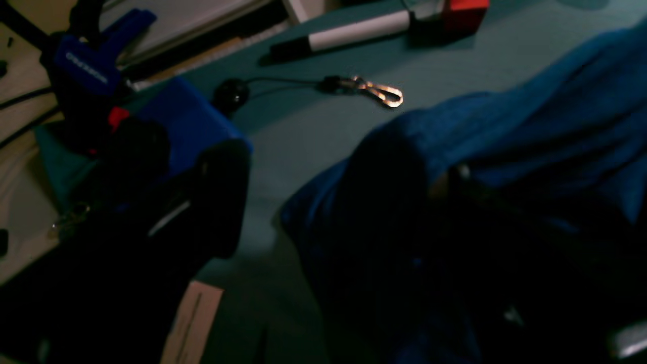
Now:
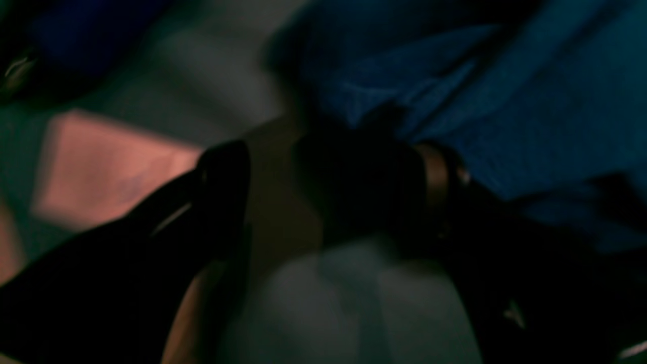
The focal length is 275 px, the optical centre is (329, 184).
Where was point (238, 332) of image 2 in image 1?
out of view
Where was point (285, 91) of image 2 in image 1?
[284, 244]
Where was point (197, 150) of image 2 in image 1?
[220, 293]
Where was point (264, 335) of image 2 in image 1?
out of view
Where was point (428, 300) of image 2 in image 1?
out of view
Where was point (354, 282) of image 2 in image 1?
out of view
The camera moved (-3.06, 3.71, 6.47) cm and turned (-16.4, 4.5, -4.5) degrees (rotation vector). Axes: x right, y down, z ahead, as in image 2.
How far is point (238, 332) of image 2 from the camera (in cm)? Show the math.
Match in image 1: out of view, so can't triangulate
Depth ≈ 17.0 cm
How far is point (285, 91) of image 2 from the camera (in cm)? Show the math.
Match in image 1: (284, 244)
Lens distortion: small
Corrected for the turn = (284, 244) rotated by (16.4, -4.5, 4.5) degrees = (261, 160)
Disparity in y = 160 - 91 = 69 px
Pixels from centre = 160 - 184 = -24 px
Depth = (focal length × move down - pixels from centre × move ahead) / disparity = (275 × 3.71 - (-24) × 6.47) / 69 = (1020.25 - (-155.28)) / 69 = 1175.53 / 69 = 17.0 cm
